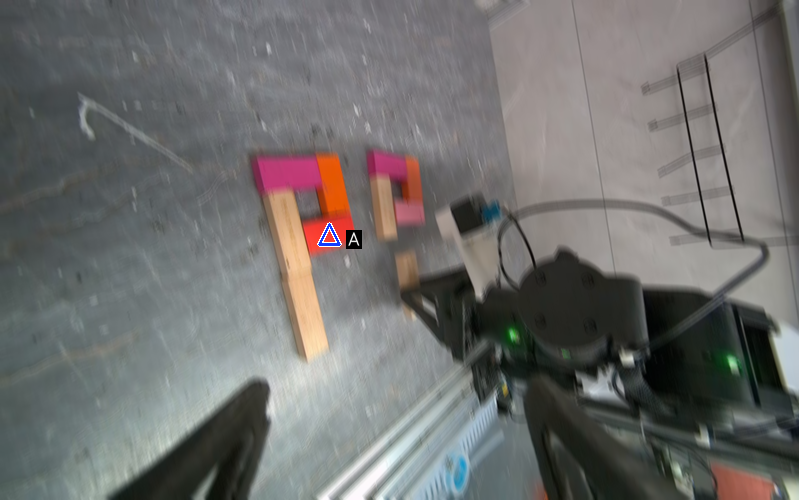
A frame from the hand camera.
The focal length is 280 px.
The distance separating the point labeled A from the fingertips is 209 mm.
